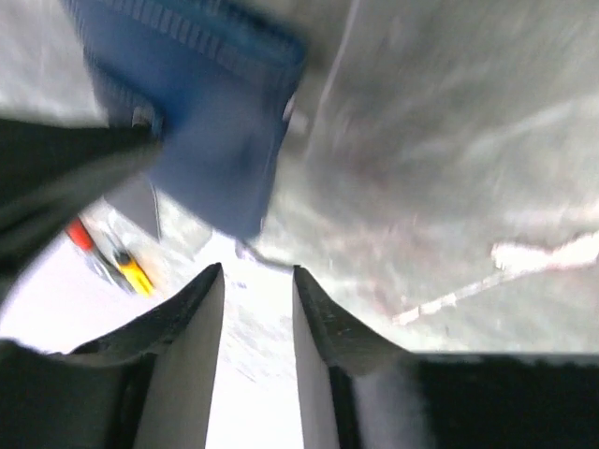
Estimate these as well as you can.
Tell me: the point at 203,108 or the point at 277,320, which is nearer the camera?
the point at 203,108
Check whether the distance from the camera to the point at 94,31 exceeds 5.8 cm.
yes
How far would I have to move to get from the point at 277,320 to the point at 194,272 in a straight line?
8.4 cm
